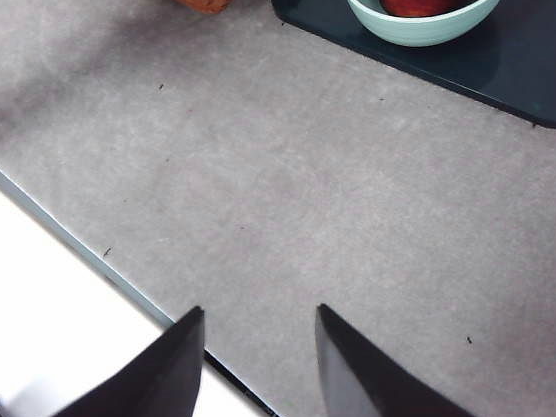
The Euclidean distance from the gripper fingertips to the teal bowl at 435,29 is 10.0 inches.
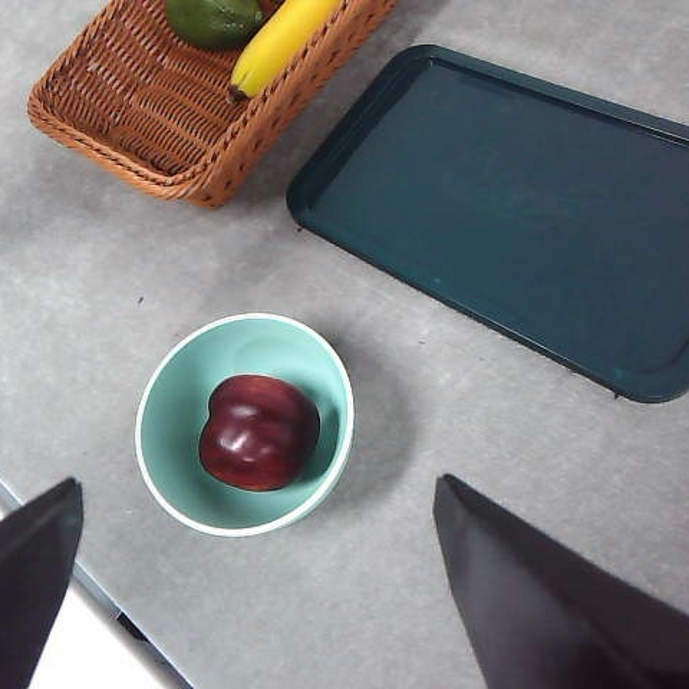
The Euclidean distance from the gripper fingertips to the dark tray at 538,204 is 13.2 inches.
